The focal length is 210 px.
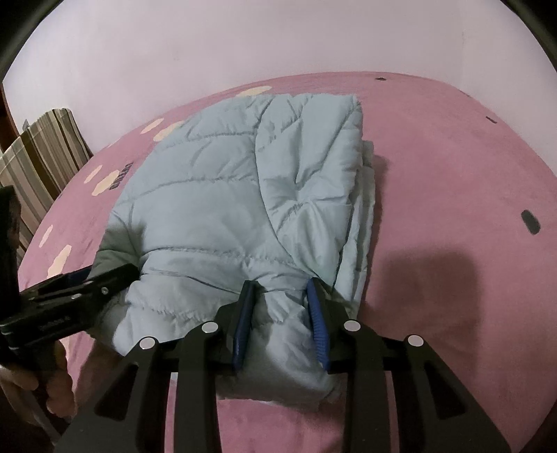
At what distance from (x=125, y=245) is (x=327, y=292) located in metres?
0.166

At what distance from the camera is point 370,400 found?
0.039 meters

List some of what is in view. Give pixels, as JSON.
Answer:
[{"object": "striped cushion", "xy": [45, 150]}, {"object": "white wall", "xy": [244, 45]}]

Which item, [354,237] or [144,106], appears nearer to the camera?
[354,237]

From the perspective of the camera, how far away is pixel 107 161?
0.505 meters

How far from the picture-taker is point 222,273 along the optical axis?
0.118 m

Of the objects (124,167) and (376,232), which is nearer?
(376,232)

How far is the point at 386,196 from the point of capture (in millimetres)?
168

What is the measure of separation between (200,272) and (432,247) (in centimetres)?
16.1

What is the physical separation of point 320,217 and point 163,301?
10.2 cm

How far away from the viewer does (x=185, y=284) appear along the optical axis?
11.2cm

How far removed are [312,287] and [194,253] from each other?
0.241 ft

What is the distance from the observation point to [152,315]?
0.330ft

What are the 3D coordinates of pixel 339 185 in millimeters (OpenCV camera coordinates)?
(35, -28, 120)

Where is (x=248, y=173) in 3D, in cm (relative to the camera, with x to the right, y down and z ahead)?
(-2.1, -4.0, 14.1)

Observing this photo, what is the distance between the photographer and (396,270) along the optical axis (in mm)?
128

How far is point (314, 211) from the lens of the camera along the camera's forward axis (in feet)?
0.396

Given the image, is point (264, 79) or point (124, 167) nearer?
point (124, 167)
